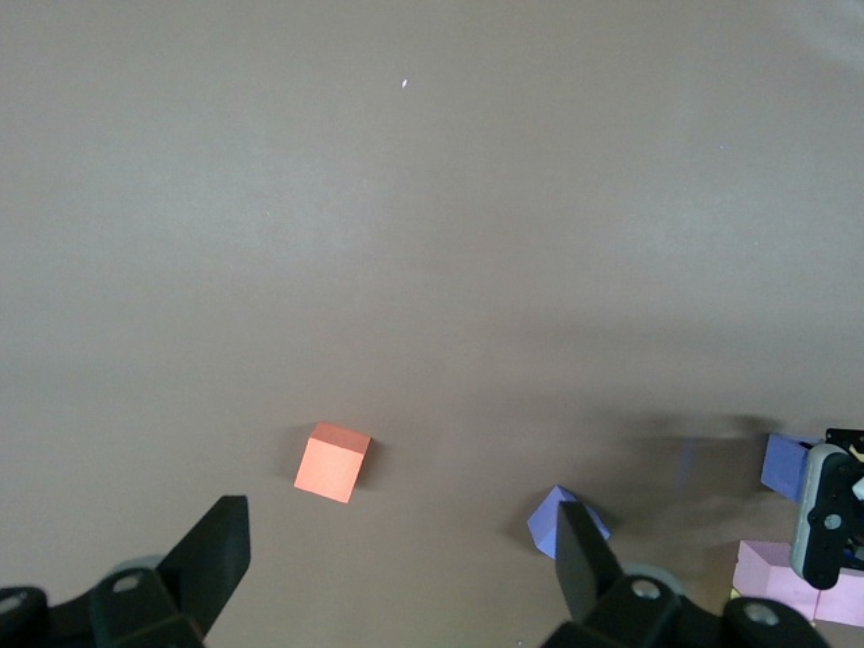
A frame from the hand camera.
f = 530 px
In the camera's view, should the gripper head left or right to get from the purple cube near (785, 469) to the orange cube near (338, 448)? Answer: Left.
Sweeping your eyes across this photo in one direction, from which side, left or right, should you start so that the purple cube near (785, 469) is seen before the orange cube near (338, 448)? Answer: Right.
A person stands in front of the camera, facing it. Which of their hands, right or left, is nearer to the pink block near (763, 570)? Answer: Left.
